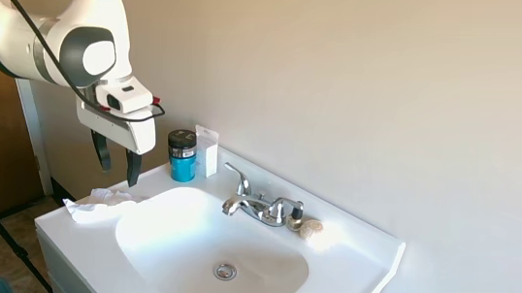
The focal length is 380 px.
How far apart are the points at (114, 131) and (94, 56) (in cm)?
17.4
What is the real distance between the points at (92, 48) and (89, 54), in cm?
1.1
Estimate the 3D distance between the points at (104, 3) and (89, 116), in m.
0.230
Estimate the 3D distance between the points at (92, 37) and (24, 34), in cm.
9.6
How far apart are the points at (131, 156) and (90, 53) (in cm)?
21.5
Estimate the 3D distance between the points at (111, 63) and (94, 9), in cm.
7.9
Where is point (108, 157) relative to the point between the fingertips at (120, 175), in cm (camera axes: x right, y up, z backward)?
-2.8, 3.7, -0.8
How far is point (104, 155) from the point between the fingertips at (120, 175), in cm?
5.2
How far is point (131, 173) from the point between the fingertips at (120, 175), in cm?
6.4
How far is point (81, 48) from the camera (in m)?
0.529
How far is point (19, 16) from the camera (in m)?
0.560
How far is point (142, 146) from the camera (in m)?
0.666
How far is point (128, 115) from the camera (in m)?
0.640
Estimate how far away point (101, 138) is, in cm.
76.8
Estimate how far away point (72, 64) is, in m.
0.530
